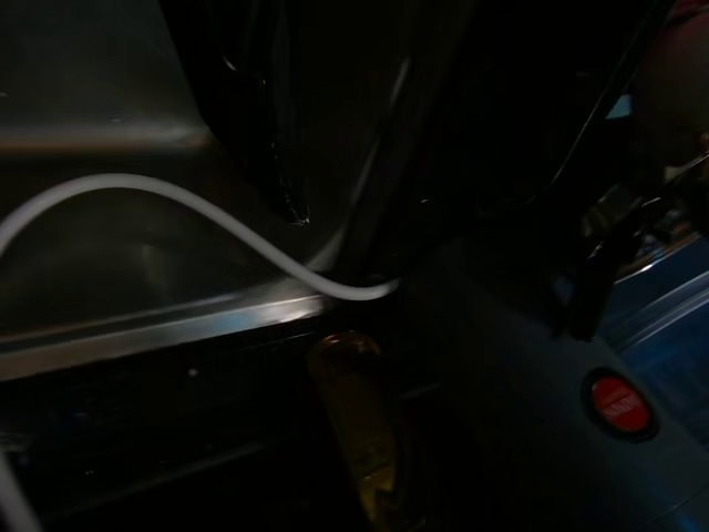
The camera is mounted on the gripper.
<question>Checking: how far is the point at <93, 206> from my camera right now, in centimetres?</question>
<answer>approx. 35.5 centimetres</answer>
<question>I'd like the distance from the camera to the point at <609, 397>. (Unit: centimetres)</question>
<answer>approx. 27.7 centimetres</answer>
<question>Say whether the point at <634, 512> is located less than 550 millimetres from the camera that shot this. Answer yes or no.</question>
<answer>yes</answer>
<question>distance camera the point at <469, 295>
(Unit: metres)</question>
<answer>approx. 0.321 metres</answer>
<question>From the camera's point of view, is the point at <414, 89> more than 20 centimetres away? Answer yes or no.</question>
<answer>yes</answer>
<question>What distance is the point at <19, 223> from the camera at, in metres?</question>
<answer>approx. 0.311 metres</answer>
